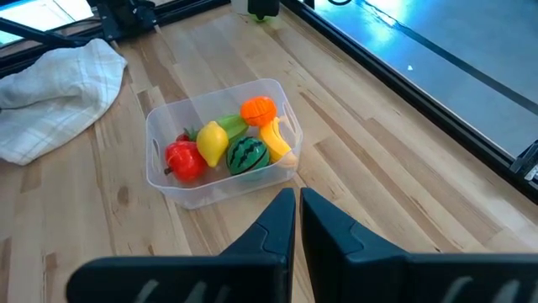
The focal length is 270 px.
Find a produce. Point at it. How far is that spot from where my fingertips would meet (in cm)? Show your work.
Where the fingertips would meet: pixel (301, 198), depth ≈ 10.9 cm
Produce: pixel (258, 108), depth ≈ 39.9 cm
Ahead = object depth - fingertip depth = 39.9 - 10.9 = 29.0 cm
Right of the fingertips ≈ -3.4 cm
Down from the fingertips ≈ -8.1 cm
Total distance = sqrt(ahead^2 + right^2 + down^2) = sqrt(29.0^2 + (-3.4)^2 + (-8.1)^2) = 30.3 cm
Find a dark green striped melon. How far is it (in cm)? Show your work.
Location: (247, 156)
Opposite edges: (226, 159), (266, 148)
Size in the image = sqrt((266 - 226)^2 + (159 - 148)^2) = 41 px
Real size ≈ 5.6 cm
Depth = focal length * real size / size in the image = 270 * 5.6 / 41 = 36.9 cm
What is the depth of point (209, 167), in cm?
42.1
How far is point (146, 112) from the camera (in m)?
0.519
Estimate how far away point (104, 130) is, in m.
0.498
